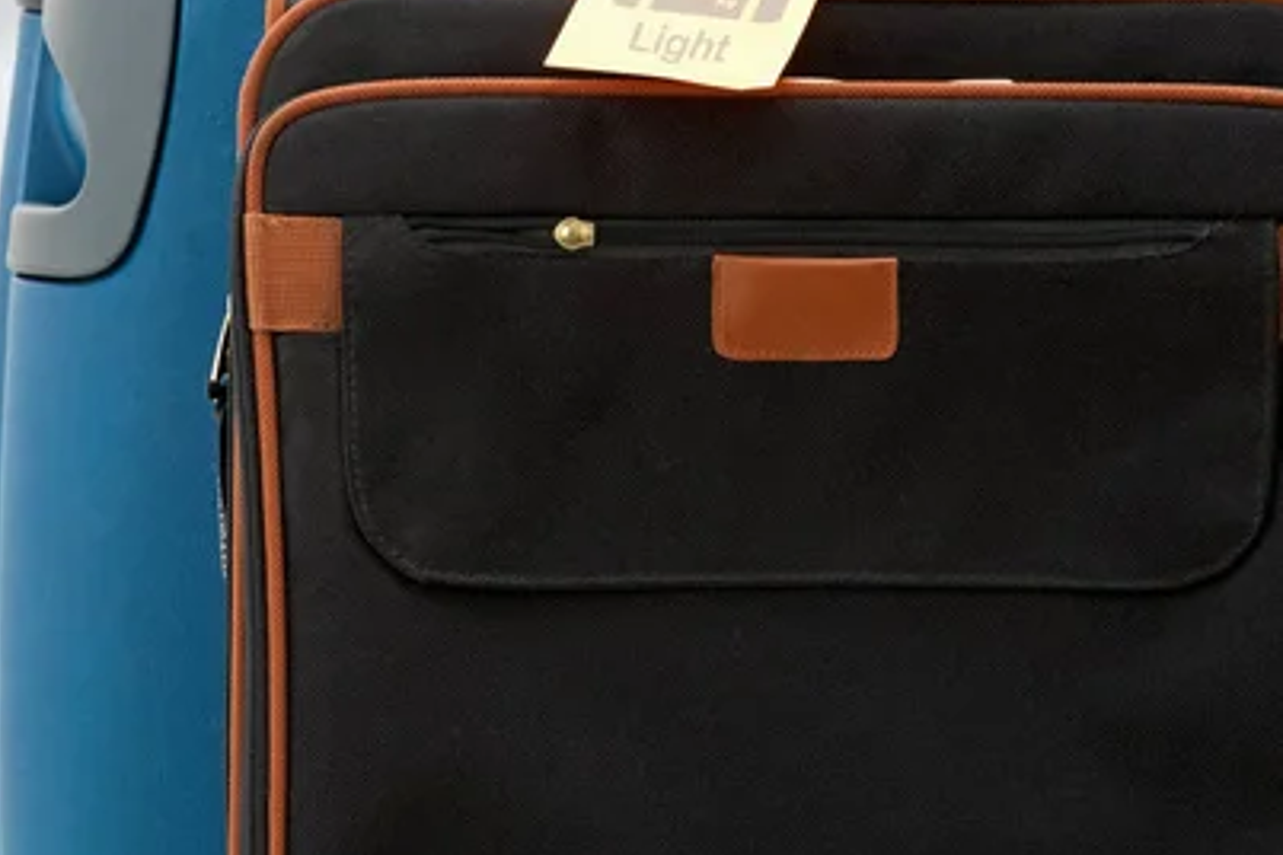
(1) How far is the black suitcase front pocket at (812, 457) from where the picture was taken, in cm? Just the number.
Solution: 138.1
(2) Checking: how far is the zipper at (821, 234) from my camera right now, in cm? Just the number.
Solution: 138.3
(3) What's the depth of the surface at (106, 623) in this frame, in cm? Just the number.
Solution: 154.2
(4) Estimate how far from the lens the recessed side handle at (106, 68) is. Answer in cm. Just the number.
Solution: 152.4
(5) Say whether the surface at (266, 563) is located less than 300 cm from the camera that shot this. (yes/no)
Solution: yes
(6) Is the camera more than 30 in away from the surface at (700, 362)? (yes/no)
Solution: yes
